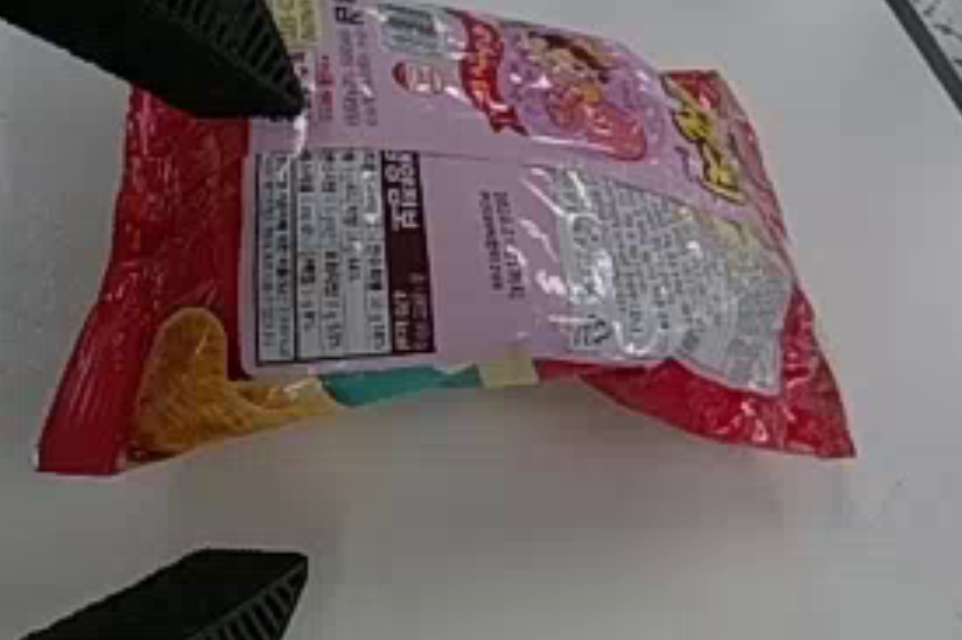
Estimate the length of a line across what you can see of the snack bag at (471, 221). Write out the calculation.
Real size: about 21.4 cm
Edge pixels: (118, 230), (783, 214)
Size in pixels = sqrt((783 - 118)^2 + (230 - 214)^2) = 665 px
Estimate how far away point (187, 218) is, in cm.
18.3
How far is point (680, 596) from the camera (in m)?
0.242
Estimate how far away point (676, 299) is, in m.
0.215
